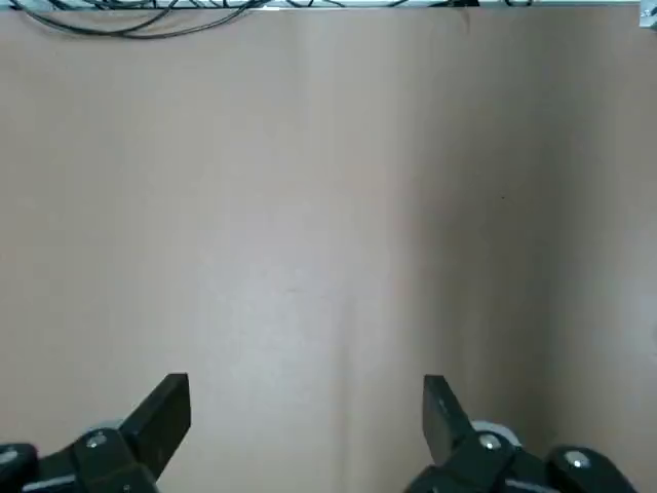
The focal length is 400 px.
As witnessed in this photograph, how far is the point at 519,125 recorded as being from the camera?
2.074 feet

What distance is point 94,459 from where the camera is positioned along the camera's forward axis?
0.089 metres

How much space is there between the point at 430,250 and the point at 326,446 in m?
0.370

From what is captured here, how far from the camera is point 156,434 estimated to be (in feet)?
0.377

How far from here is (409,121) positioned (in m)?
0.640

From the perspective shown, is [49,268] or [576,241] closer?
[576,241]

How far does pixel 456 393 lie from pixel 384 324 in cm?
16.6

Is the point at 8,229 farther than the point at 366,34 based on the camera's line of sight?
Yes

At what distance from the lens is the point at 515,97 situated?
0.631 meters

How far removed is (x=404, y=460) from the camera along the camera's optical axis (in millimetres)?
660

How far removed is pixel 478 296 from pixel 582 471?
0.593m

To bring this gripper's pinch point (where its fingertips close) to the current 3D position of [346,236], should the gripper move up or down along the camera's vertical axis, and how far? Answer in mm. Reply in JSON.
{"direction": "up", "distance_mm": 76}

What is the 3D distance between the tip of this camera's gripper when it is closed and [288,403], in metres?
0.552

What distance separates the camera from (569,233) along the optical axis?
63.5 centimetres

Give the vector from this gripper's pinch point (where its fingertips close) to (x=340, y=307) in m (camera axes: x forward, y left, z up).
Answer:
(0.500, -0.025, -0.040)

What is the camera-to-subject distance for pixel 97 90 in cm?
66.2

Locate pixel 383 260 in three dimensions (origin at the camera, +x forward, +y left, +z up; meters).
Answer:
(0.650, -0.086, -0.013)

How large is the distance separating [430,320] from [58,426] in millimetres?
669

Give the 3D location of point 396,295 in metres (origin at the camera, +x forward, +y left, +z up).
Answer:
(0.652, -0.109, -0.070)

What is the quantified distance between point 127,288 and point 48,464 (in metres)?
0.640

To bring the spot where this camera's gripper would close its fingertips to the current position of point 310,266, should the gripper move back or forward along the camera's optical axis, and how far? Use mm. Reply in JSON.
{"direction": "forward", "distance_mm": 500}

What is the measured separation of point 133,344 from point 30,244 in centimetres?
24.9

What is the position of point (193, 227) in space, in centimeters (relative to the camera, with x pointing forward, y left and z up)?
(66.3, 22.8, 4.1)

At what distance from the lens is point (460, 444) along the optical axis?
99 mm

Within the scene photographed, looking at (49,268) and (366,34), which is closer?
(366,34)
